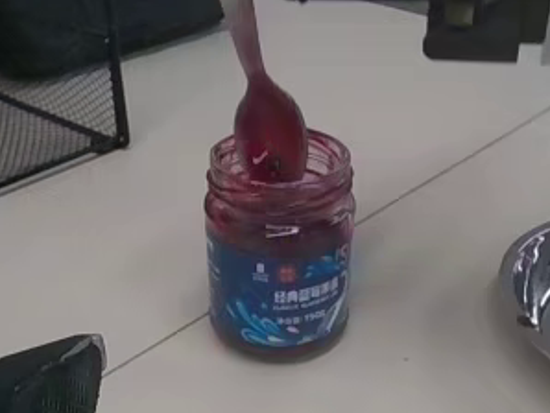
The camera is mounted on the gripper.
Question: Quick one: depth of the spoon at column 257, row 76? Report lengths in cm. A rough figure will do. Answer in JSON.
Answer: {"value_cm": 25}

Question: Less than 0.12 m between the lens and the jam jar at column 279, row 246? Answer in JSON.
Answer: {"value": false}

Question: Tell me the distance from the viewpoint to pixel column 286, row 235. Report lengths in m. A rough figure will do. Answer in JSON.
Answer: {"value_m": 0.25}

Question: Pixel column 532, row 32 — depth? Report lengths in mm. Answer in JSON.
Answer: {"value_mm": 213}

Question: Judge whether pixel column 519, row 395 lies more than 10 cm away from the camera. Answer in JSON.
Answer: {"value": true}

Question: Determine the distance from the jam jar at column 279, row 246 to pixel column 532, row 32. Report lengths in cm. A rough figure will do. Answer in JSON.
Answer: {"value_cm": 11}

